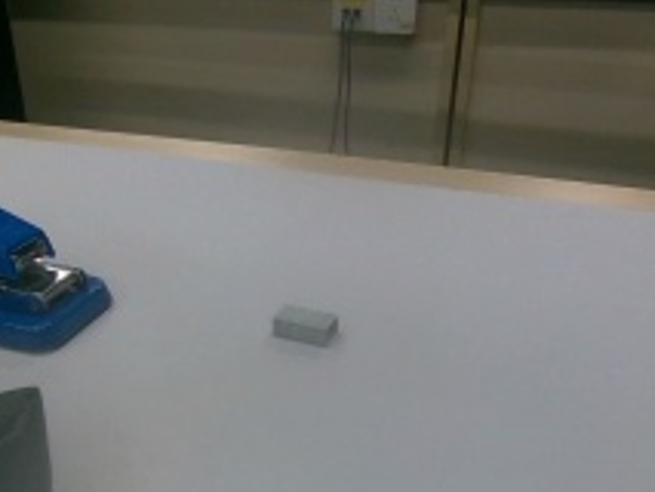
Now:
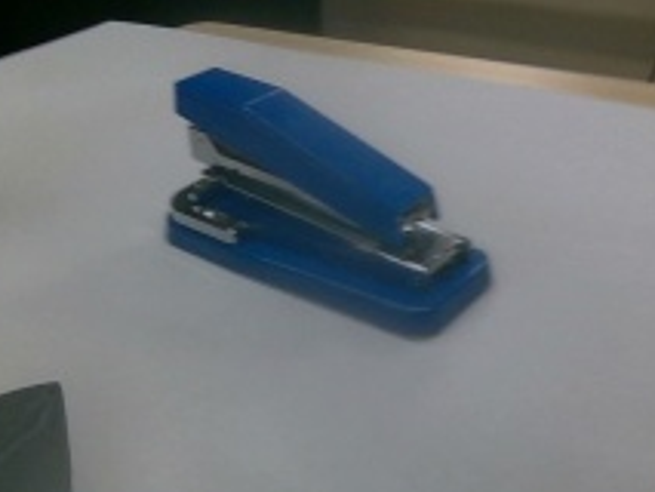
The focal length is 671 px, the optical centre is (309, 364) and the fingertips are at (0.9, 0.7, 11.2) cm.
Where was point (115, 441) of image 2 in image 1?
out of view
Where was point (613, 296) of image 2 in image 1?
[206, 301]
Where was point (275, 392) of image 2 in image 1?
out of view
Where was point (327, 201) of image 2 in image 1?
out of view
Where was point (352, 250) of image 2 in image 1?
out of view
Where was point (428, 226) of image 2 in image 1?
[46, 261]
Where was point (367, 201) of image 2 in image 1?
out of view
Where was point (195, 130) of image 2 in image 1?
out of view
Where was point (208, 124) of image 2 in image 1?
out of view
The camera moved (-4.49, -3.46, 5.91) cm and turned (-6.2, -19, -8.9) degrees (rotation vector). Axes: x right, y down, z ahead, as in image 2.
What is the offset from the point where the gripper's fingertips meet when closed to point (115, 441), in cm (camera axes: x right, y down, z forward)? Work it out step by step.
In image 1: out of view, so can't triangulate
Depth by eye ≈ 19.7 cm
Right of the camera = (x - centre x) · depth / focal length = (115 - 309) · 19.7 / 671 = -5.7 cm
Down from the camera = (y - centre y) · depth / focal length = (441 - 364) · 19.7 / 671 = 2.3 cm
From the fingertips = (right, down, depth) - fingertips = (-5.7, 2.3, 19.7) - (0.9, 0.7, 11.2) = (-6.6, 1.6, 8.5) cm
Between the fingers? no
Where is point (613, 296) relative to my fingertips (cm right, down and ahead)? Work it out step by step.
In image 1: (206, 301)
Lens distortion: small
Corrected for the turn = (206, 301) rotated by (6.2, 19, 8.9) degrees = (447, 228)
Disparity in x = 447 - 613 = -166 px
Pixels from centre = 447 - 309 = 138 px
Depth = (focal length · move right - pixels from centre · move ahead) / disparity = (671 · (-4.49) - 138 · 5.91) / (-166) = (-3012.79 - 815.58) / (-166) = -3828.37 / (-166) = 23.1 cm
Right of the camera = (x - centre x) · depth / focal length = (613 - 309) · 23.1 / 671 = 10.5 cm
Down from the camera = (y - centre y) · depth / focal length = (296 - 364) · 23.1 / 671 = -2.3 cm
From the fingertips = (right, down, depth) - fingertips = (10.5, -2.3, 23.1) - (0.9, 0.7, 11.2) = (9.6, -3.0, 11.9) cm
Between the fingers? no
